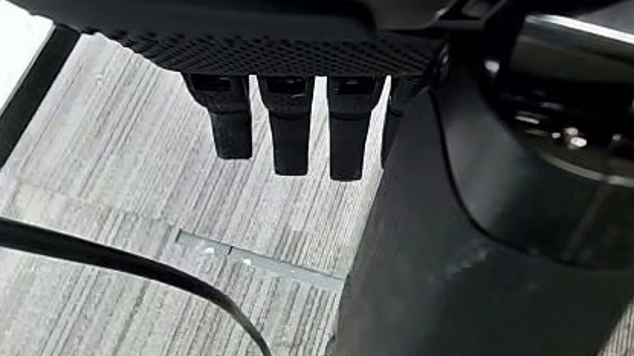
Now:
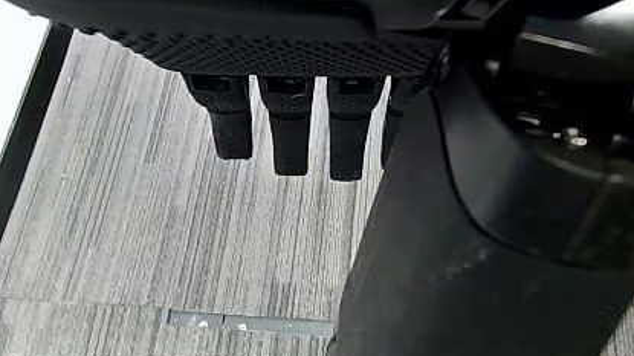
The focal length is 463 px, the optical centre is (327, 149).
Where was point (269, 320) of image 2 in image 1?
[274, 261]
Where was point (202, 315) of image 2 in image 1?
[210, 242]
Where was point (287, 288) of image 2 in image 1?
[298, 236]
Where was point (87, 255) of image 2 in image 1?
[110, 160]
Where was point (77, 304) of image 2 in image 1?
[91, 203]
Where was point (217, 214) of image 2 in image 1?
hidden
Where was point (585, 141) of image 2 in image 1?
on the gripper
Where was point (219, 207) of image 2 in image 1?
hidden
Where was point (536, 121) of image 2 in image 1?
on the gripper
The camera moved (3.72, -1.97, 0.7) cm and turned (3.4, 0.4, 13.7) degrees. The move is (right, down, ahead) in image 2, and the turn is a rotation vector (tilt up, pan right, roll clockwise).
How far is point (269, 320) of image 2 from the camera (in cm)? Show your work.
Same point in image 1: (274, 261)
Lens distortion: small
Without the rotation = (274, 261) rotated by (-3.4, -0.4, -13.7) degrees = (302, 300)
Parallax in x = 302 − 269 = 33 px
Pixels from centre = 302 − 327 = -25 px
Depth = (focal length × move right − pixels from centre × move ahead) / parallax = (463 × 3.72 − (-25) × 0.7) / 33 = (1722.36 − (-17.5)) / 33 = 1739.86 / 33 = 52.7 cm
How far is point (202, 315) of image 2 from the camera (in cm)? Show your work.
Same point in image 1: (210, 242)
Lens distortion: small
Without the rotation = (210, 242) rotated by (-3.4, -0.4, -13.7) degrees = (234, 297)
Parallax in x = 234 − 202 = 32 px
Pixels from centre = 234 − 327 = -93 px
Depth = (focal length × move right − pixels from centre × move ahead) / parallax = (463 × 3.72 − (-93) × 0.7) / 32 = (1722.36 − (-65.1)) / 32 = 1787.46 / 32 = 55.9 cm
